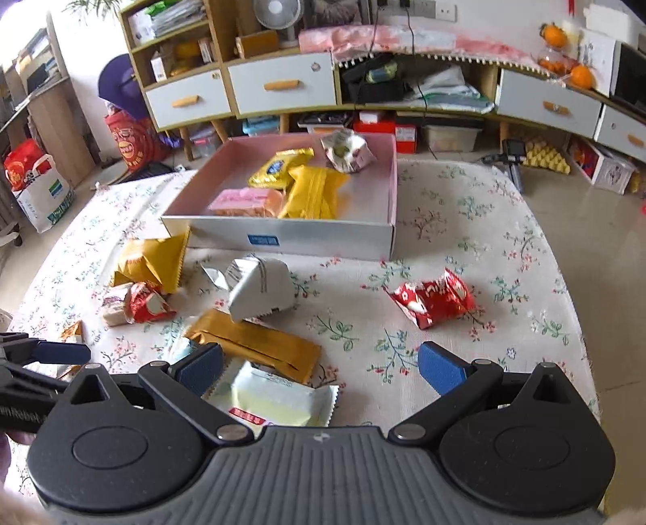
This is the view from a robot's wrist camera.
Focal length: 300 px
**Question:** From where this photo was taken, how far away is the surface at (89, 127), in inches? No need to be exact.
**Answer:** Somewhere near 51 in.

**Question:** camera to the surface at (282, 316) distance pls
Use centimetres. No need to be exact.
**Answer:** I'd estimate 25 cm.

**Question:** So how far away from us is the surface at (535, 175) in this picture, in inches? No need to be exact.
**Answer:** 35 in or so.

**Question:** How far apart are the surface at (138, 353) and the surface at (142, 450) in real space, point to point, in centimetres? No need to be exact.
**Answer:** That's roughly 25 cm.

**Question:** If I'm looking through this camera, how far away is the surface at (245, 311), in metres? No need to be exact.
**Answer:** Approximately 0.21 m.

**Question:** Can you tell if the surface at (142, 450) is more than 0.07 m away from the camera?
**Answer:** no

